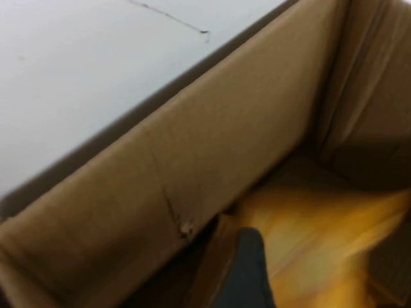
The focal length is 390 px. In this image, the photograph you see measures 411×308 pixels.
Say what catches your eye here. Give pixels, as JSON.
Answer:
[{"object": "blurred yellow snack", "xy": [321, 238]}]

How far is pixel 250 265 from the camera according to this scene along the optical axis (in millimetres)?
88

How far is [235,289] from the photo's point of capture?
79 millimetres

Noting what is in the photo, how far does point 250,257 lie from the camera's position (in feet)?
0.300

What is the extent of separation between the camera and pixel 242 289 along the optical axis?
79 millimetres

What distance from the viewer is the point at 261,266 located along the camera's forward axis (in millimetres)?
88
